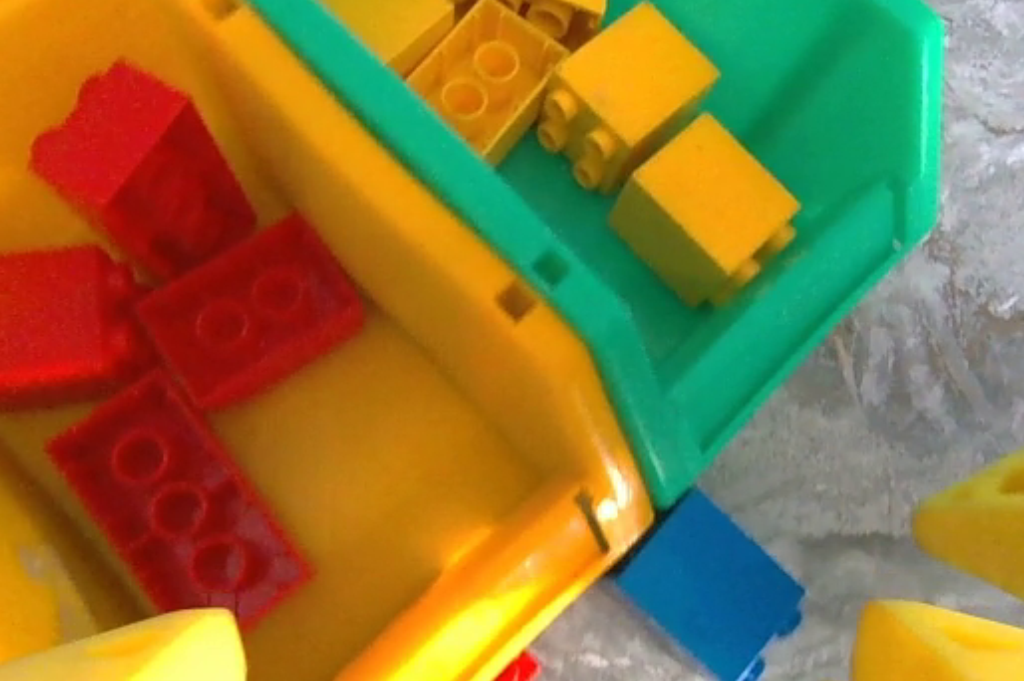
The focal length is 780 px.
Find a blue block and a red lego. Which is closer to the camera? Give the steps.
Blue block: pixel (702, 578), depth ≈ 19.3 cm
Red lego: pixel (134, 156), depth ≈ 16.4 cm
Comparison: 16.4 < 19.3
Closer to the camera: red lego
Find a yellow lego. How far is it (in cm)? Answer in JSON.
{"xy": [395, 14], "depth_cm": 21.5}
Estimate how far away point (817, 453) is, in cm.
23.7
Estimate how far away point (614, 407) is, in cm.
16.6
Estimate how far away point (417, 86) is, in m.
0.219
